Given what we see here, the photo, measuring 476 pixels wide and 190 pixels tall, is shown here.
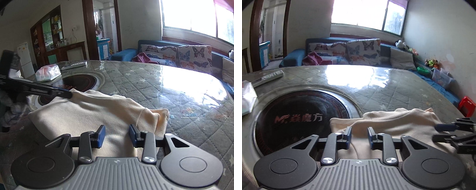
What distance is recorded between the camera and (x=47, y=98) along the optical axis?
1.044 ft

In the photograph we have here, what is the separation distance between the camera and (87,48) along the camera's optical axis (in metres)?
2.349

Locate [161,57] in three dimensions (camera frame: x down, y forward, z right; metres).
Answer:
(-0.672, 1.460, 0.670)

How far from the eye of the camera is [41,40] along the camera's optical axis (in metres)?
3.117

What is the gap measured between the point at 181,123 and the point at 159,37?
190.7 centimetres

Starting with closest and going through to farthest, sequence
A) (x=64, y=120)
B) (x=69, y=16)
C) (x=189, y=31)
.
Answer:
1. (x=64, y=120)
2. (x=189, y=31)
3. (x=69, y=16)

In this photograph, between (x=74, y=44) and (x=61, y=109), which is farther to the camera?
(x=74, y=44)

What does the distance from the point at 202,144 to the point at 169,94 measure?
0.162m

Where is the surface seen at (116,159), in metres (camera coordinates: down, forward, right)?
(0.033, 0.056, 0.000)

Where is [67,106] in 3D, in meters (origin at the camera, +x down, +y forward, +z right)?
(0.010, 0.170, -0.086)

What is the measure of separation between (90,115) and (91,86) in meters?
0.203

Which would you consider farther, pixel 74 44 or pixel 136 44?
pixel 74 44

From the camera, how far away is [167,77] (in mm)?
359

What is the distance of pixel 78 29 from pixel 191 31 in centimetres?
271.5

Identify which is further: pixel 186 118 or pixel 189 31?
pixel 189 31

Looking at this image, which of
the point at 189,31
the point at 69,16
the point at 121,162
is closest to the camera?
the point at 121,162

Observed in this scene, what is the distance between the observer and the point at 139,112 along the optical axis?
6.12 inches

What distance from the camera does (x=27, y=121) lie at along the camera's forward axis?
0.715 feet

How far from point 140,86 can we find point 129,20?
1.936 m

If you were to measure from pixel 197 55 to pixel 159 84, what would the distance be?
1.540 metres

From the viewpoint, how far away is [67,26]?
220.2 centimetres

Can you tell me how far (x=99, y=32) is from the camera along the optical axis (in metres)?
3.400

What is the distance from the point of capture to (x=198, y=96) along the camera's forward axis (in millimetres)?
244
